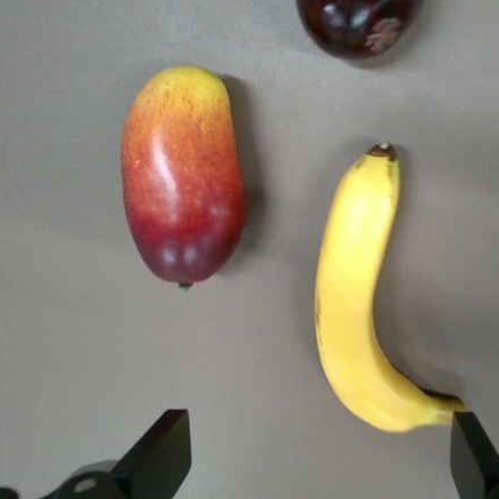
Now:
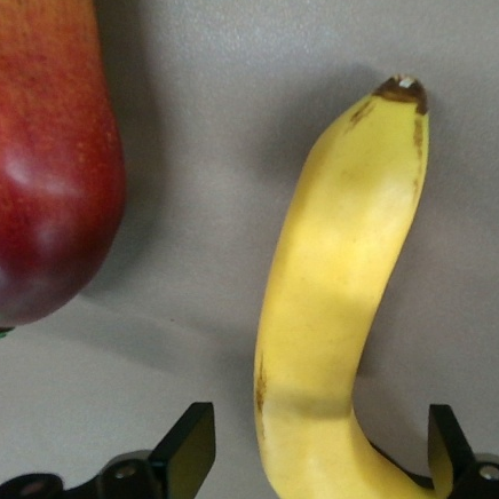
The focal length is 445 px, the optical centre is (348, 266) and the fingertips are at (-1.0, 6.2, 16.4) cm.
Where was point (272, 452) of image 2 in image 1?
[326, 353]
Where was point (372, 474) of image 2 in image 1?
[387, 375]
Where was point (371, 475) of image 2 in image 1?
[386, 375]
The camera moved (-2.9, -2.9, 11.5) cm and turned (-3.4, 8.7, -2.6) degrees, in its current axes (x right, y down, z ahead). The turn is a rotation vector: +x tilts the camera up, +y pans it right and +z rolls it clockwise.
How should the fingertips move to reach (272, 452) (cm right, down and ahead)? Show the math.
Match in image 1: (326, 353)
Lens distortion: small
Without the rotation = (326, 353) rotated by (3.4, -8.7, 2.6) degrees = (254, 325)
Parallax in y = 325 − 452 = -127 px
Pixels from centre = 325 − 266 = 59 px
Depth = (focal length × move down − pixels from centre × move ahead) ÷ parallax = (445 × (-2.9) − 59 × 11.5) ÷ (-127) = (-1290.5 − 678.5) ÷ (-127) = -1969 ÷ (-127) = 15.5 cm
Right of the camera = (x − centre x) × depth ÷ focal length = (272 − 348) × 15.5 ÷ 445 = -2.6 cm
Down from the camera = (y − centre y) × depth ÷ focal length = (452 − 266) × 15.5 ÷ 445 = 6.5 cm
From the fingertips = (right, down, depth) − fingertips = (-2.6, 6.5, 15.5) − (-1.0, 6.2, 16.4) = (-1.6, 0.3, -0.9) cm
Between the fingers? yes
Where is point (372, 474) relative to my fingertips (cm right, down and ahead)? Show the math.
Match in image 1: (387, 375)
Lens distortion: small
Without the rotation = (387, 375) rotated by (3.4, -8.7, 2.6) degrees = (315, 347)
Parallax in y = 347 − 474 = -127 px
Pixels from centre = 347 − 266 = 81 px
Depth = (focal length × move down − pixels from centre × move ahead) ÷ parallax = (445 × (-2.9) − 81 × 11.5) ÷ (-127) = (-1290.5 − 931.5) ÷ (-127) = -2222 ÷ (-127) = 17.5 cm
Right of the camera = (x − centre x) × depth ÷ focal length = (372 − 348) × 17.5 ÷ 445 = 0.9 cm
Down from the camera = (y − centre y) × depth ÷ focal length = (474 − 266) × 17.5 ÷ 445 = 8.2 cm
From the fingertips = (right, down, depth) − fingertips = (0.9, 8.2, 17.5) − (-1.0, 6.2, 16.4) = (1.9, 2.0, 1.1) cm
Between the fingers? no
